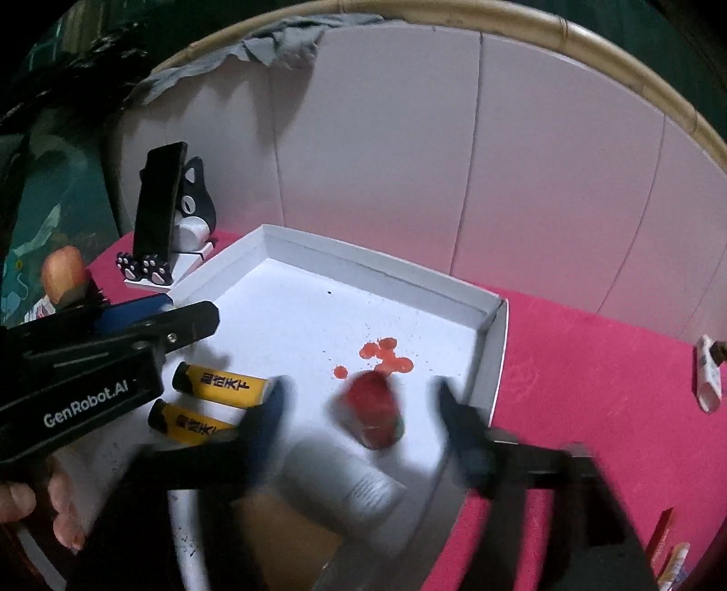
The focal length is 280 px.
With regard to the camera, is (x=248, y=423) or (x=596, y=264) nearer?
(x=248, y=423)

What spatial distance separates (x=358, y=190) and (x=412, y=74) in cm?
12.7

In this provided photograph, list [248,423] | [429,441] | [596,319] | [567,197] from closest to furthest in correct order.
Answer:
[248,423], [429,441], [567,197], [596,319]

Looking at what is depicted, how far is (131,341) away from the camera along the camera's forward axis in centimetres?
7.7

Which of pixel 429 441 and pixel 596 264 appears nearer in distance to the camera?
pixel 429 441

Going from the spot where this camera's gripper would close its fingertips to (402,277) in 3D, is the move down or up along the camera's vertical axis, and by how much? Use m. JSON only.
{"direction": "up", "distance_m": 0.061}

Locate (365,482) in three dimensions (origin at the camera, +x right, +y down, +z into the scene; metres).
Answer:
(0.002, 0.079, 0.108)

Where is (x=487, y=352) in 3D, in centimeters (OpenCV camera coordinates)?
(9.4, 3.4, 19.1)

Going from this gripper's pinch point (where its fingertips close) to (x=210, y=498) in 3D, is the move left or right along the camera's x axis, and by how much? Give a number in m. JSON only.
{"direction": "left", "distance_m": 0.040}

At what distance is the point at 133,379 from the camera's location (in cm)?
6.3

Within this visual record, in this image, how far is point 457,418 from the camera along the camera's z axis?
90 millimetres

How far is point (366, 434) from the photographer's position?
5.46 inches

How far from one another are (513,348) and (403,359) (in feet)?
0.32

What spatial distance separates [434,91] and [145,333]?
0.25 meters

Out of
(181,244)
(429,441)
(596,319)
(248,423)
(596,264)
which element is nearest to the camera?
(248,423)

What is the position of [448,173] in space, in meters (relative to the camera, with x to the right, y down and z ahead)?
(0.077, -0.117, 0.219)

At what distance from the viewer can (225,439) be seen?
72mm

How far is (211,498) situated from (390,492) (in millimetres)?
81

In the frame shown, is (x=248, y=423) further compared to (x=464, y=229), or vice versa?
(x=464, y=229)

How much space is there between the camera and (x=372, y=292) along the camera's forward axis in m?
0.26

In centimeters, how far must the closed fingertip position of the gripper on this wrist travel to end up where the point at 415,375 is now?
7.6

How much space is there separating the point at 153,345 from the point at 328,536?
0.11 metres

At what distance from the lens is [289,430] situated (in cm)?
16.2

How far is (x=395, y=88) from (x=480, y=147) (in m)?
0.09

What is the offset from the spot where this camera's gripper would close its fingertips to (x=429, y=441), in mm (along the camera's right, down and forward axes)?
(42, 48, 29)

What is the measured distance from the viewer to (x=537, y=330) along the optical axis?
0.22 meters

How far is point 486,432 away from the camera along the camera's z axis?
0.08 meters
